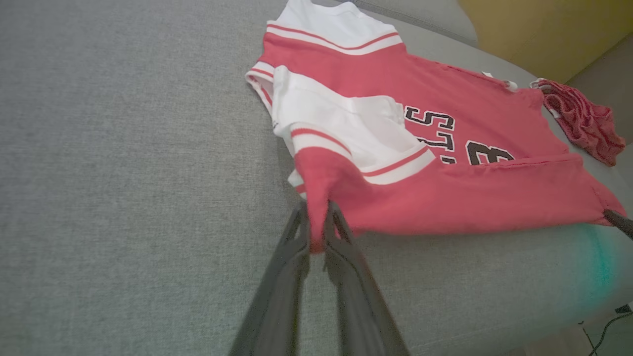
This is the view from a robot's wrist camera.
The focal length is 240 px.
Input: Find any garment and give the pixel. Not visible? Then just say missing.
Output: 445,149
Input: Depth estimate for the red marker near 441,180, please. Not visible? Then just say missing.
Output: missing
